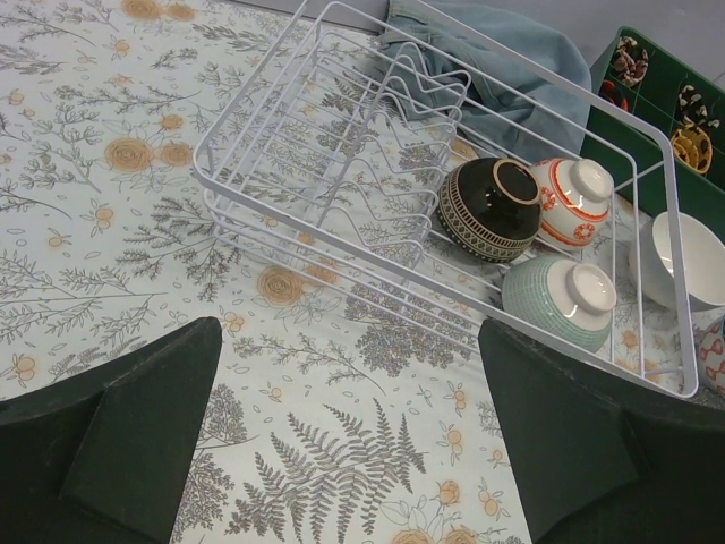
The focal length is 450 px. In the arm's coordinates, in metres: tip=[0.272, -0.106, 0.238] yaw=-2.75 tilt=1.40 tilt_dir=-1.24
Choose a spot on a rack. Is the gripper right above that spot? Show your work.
Rack: at (318, 147)
Going straight down, the gripper lands at: (255, 435)
Offset right in the image ≈ 0.032 m
Offset up in the image ≈ 0.291 m
Image right, in the arm's axes = (cos(yaw), sin(yaw)) = (cos(-2.75), sin(-2.75)) = (-0.924, -0.382)
Image up, in the arm's axes = (-sin(yaw), cos(yaw)) = (0.382, -0.924)
Move = offset right · image right + offset up · image up = 0.032 · (-0.924, -0.382) + 0.291 · (0.382, -0.924) = (0.082, -0.281) m
Goal = tip + move = (0.272, -0.106) + (0.082, -0.281) = (0.354, -0.387) m
Length of the move = √(0.082² + (-0.281)²) = 0.293 m
Lined up (within 0.02 m)? 0.293 ≥ 0.02, so no
